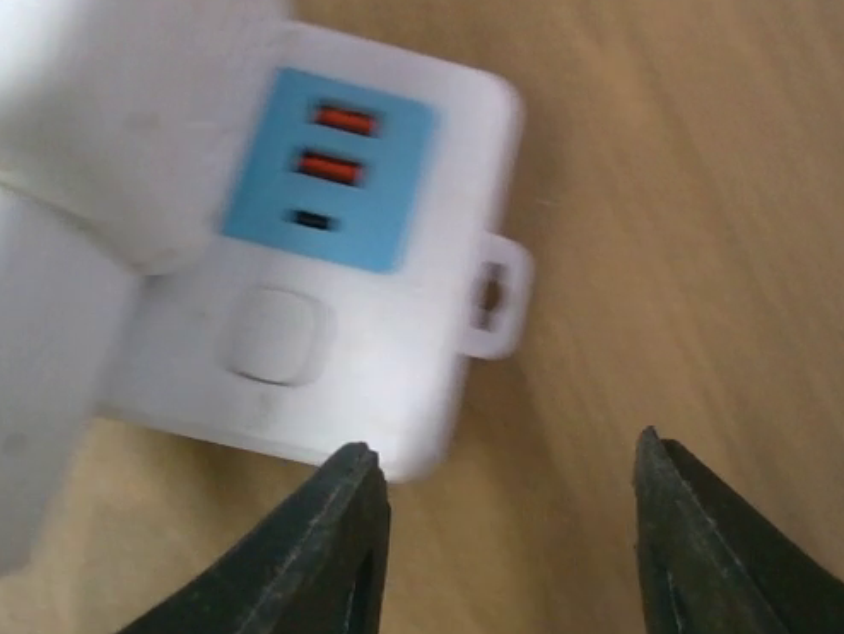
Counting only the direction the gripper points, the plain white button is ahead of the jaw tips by 2 cm.
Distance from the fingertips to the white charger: 6 cm.
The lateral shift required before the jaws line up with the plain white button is 4 cm to the left.
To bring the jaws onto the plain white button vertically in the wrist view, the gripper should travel 1 cm up.
